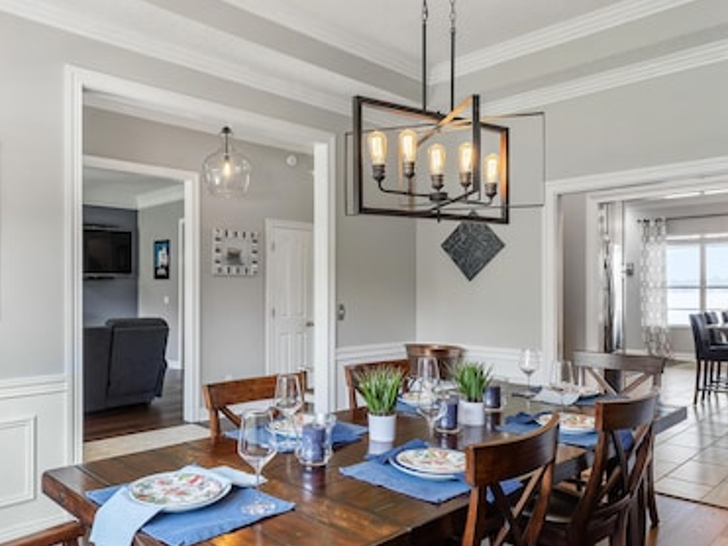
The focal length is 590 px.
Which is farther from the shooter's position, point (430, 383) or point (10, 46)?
point (10, 46)

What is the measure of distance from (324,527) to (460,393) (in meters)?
1.29

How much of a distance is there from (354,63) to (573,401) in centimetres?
252

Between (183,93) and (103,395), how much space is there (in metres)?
3.39

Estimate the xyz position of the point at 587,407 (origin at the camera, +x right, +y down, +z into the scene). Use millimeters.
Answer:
(993, 609, 2783)

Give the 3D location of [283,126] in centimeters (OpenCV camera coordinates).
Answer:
(-56, -100, 405)

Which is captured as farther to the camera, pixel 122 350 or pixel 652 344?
pixel 652 344

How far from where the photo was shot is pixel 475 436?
7.11ft

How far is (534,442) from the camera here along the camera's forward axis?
1548mm

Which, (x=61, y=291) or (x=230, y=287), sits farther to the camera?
(x=230, y=287)

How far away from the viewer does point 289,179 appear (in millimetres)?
6389

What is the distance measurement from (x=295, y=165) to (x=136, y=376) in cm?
278

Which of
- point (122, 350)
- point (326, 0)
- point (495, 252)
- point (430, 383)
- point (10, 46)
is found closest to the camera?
point (430, 383)

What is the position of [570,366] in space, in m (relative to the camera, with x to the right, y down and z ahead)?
(1.12, 0.52, 3.40)

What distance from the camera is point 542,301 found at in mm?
4359

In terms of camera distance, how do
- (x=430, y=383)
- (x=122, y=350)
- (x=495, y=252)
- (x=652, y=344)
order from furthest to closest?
1. (x=652, y=344)
2. (x=122, y=350)
3. (x=495, y=252)
4. (x=430, y=383)

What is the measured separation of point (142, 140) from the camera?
5131mm

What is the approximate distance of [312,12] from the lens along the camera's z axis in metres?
3.60

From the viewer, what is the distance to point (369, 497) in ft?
5.14

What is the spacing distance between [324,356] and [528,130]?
2.22m

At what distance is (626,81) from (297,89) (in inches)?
83.6

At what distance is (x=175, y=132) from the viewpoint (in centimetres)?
539

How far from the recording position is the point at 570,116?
4279 millimetres
